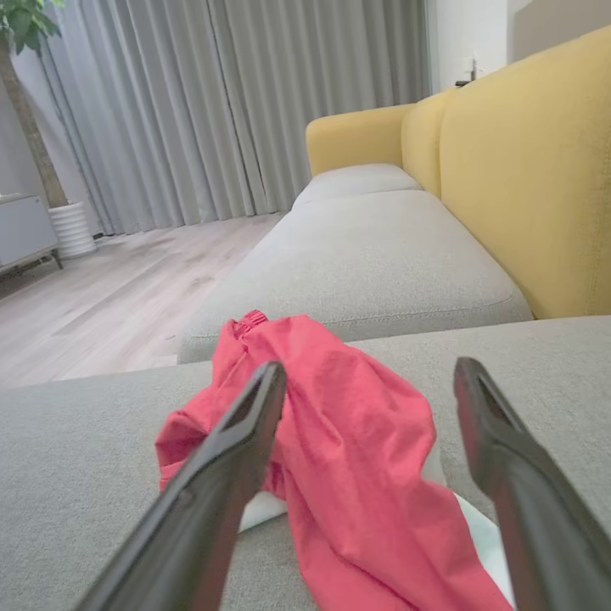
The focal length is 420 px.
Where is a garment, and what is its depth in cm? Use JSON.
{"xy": [355, 440], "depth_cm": 22.4}
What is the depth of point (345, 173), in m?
2.265
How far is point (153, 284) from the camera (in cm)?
209.4
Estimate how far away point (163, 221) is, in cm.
356.9
